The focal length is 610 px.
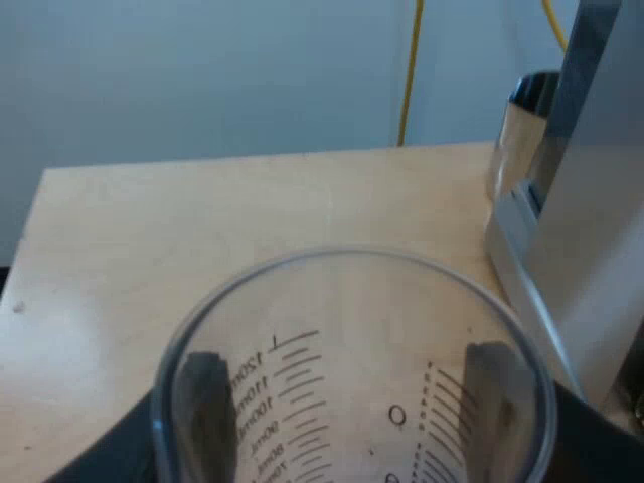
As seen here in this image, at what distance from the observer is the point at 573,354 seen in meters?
0.335

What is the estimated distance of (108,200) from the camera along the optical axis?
1.699 ft

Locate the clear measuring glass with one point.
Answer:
[347, 302]

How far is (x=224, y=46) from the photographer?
3.173ft

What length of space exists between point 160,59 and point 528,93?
0.679 m

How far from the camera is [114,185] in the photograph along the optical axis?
1.741ft

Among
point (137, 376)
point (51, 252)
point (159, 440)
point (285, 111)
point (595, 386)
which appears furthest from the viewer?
point (285, 111)

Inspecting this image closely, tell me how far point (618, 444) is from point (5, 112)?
44.32 inches

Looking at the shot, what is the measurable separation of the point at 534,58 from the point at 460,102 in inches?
5.30

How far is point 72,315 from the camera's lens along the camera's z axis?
1.418ft

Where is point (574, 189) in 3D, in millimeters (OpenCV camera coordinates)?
(129, -36, 326)

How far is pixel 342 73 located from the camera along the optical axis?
101.5 cm

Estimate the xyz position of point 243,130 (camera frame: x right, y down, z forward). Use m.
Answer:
(-0.153, -0.223, 1.075)

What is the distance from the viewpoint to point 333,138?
1101mm

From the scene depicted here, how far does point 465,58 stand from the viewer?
1006 millimetres

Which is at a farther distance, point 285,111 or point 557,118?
point 285,111

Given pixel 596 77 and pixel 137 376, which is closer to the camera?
pixel 596 77
